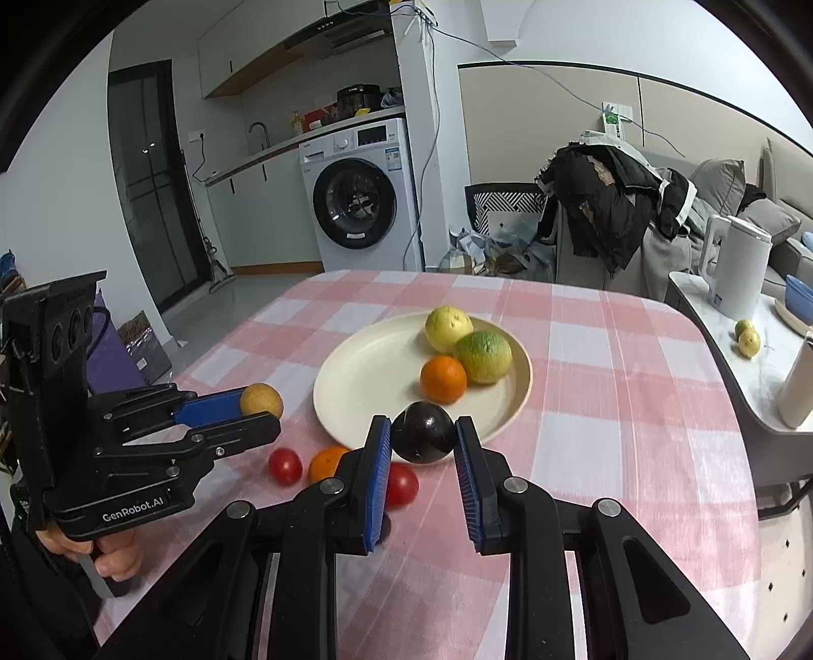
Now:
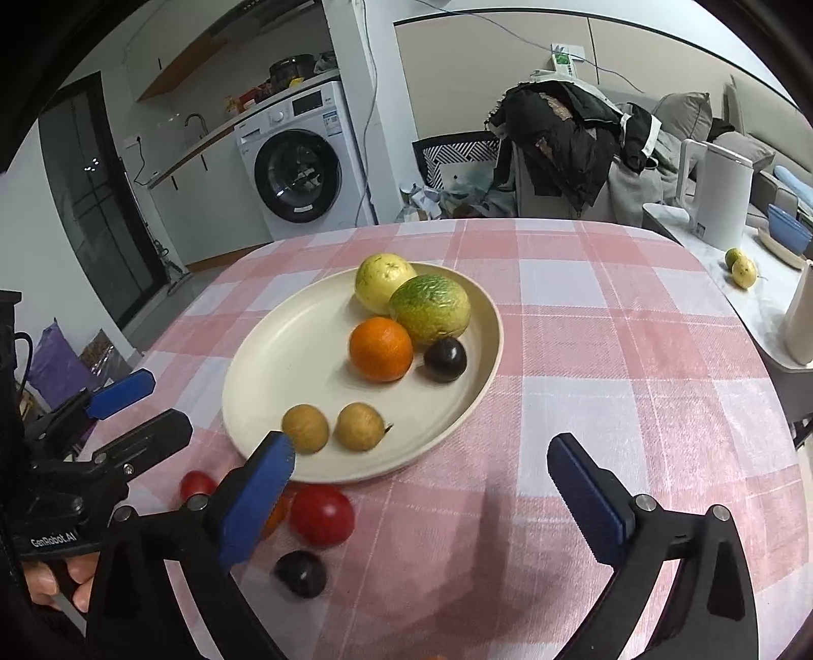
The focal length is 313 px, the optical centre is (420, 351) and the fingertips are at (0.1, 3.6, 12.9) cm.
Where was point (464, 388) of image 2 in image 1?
[499, 414]
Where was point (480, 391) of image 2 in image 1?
[511, 417]
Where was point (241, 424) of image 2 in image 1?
[332, 418]
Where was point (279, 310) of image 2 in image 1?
[358, 336]
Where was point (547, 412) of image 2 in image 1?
[556, 436]
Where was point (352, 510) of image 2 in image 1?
[417, 484]
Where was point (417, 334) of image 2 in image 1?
[472, 373]
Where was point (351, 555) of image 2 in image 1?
[409, 516]
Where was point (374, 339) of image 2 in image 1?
[442, 371]
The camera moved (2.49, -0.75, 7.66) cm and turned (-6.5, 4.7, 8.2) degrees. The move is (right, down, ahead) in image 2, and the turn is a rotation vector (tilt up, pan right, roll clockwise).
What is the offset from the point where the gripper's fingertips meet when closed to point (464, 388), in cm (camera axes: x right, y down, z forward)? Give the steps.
In image 1: (499, 414)
Lens distortion: too large to triangulate
Depth by eye ≈ 18.1 cm
Right of the camera = (x - centre x) · depth / focal length = (464 - 420) · 18.1 / 313 = 2.5 cm
Down from the camera = (y - centre y) · depth / focal length = (388 - 351) · 18.1 / 313 = 2.1 cm
Offset = (right, down, depth) - fingertips = (2.5, 2.1, 18.1) - (0.1, 3.6, 12.9) = (2.4, -1.5, 5.2) cm
Between the fingers? no
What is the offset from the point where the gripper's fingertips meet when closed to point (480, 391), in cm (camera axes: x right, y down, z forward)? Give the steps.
In image 1: (511, 417)
Lens distortion: too large to triangulate
Depth by eye ≈ 14.9 cm
Right of the camera = (x - centre x) · depth / focal length = (480 - 420) · 14.9 / 313 = 2.9 cm
Down from the camera = (y - centre y) · depth / focal length = (391 - 351) · 14.9 / 313 = 1.9 cm
Offset = (right, down, depth) - fingertips = (2.9, 1.9, 14.9) - (0.1, 3.6, 12.9) = (2.8, -1.7, 2.0) cm
Between the fingers? no
